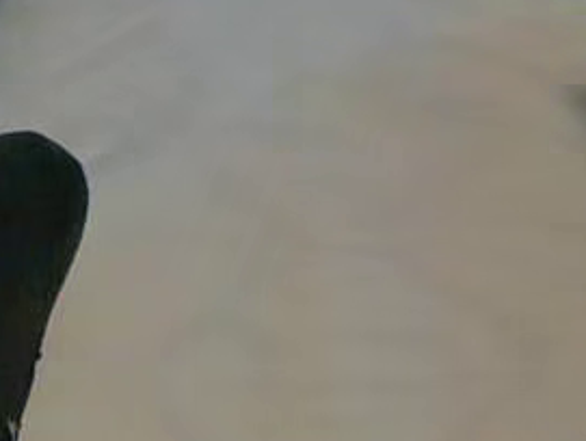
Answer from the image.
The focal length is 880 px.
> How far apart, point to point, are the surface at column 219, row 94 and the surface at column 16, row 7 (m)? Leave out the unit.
0.190
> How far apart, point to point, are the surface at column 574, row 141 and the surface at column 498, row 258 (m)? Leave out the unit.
0.086
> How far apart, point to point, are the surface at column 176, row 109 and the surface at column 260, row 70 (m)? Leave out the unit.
0.054
